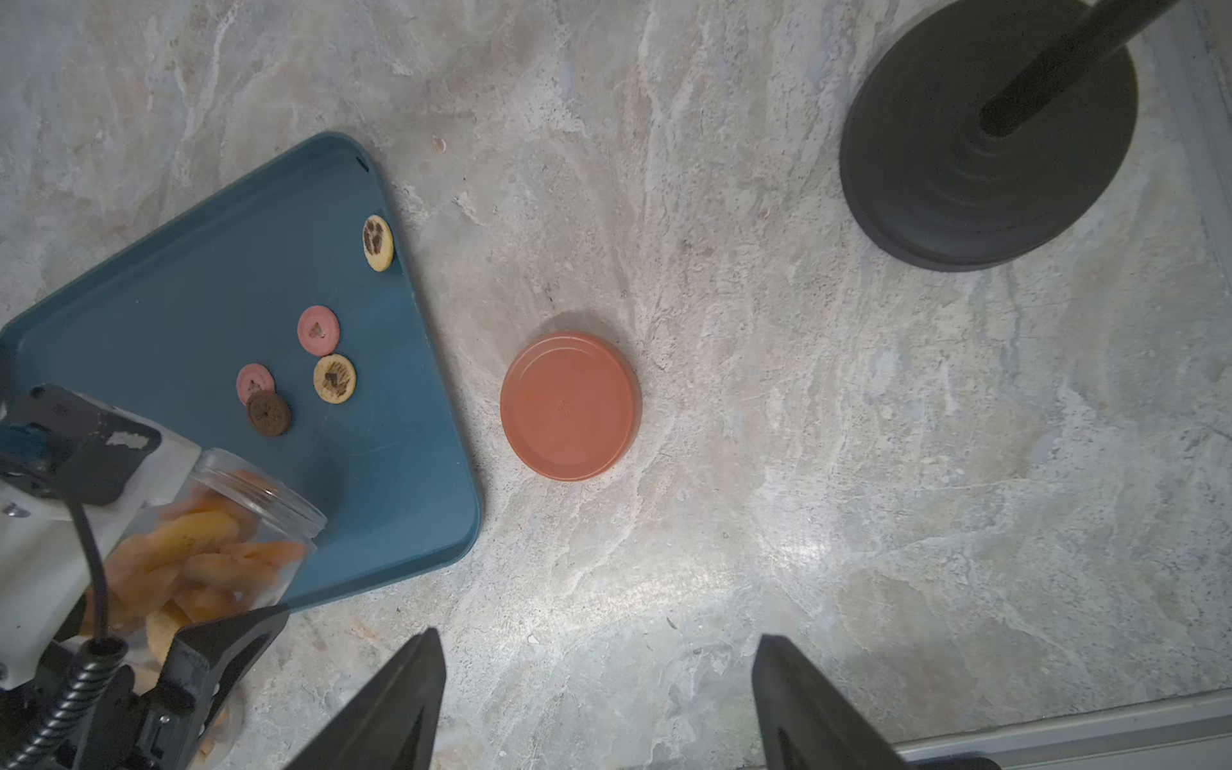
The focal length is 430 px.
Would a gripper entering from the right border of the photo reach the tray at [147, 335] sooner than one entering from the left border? no
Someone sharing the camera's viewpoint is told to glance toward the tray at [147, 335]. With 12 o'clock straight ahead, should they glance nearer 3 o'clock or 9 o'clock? 9 o'clock
